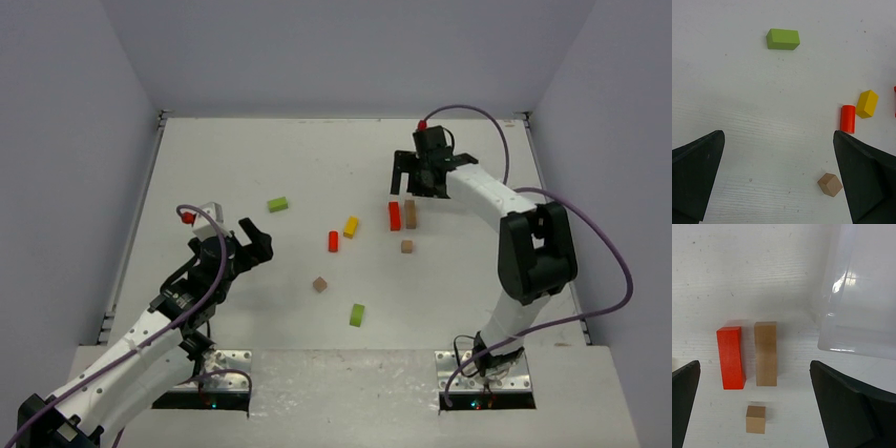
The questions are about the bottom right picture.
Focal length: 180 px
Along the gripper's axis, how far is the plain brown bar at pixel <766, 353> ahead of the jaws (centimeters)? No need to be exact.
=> 4 cm
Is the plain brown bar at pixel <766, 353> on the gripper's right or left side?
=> Right
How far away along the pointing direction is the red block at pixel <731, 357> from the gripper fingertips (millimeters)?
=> 38 mm
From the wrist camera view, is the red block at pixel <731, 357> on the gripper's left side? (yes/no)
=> Yes
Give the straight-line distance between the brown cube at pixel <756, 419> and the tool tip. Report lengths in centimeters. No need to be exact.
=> 12 cm
